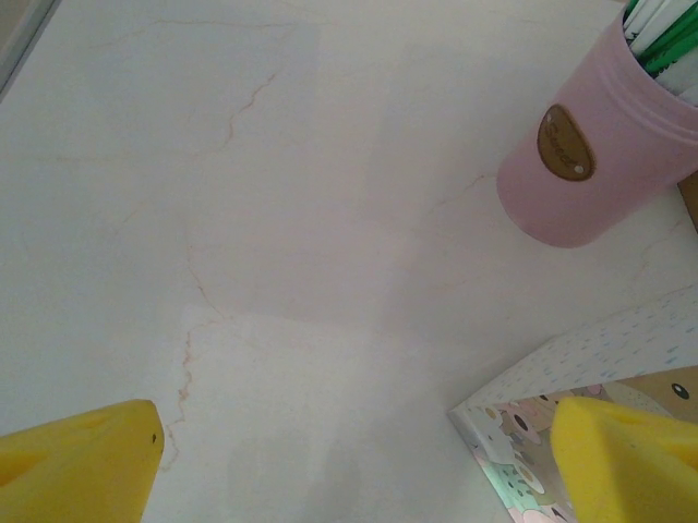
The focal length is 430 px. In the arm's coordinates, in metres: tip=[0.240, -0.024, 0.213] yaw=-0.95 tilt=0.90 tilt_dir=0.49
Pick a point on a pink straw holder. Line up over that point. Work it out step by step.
Pink straw holder: at (600, 163)
Where the gripper would land: (306, 448)
Error right in the picture ≈ 0.176 m
Error up in the picture ≈ 0.163 m
Picture right, in the arm's axes = (cos(yaw), sin(yaw)) = (cos(-0.95), sin(-0.95)) = (0.582, -0.813)
Picture up, in the arm's axes = (-sin(yaw), cos(yaw)) = (0.813, 0.582)
Move = error right · picture right + error up · picture up = 0.176 · (0.582, -0.813) + 0.163 · (0.813, 0.582) = (0.235, -0.048) m
Target = tip + move = (0.240, -0.024) + (0.235, -0.048) = (0.475, -0.072) m
Length of the move = √(0.235² + (-0.048)²) = 0.240 m
Lined up to begin with (within 0.02 m)? 0.240 ≥ 0.02, so no
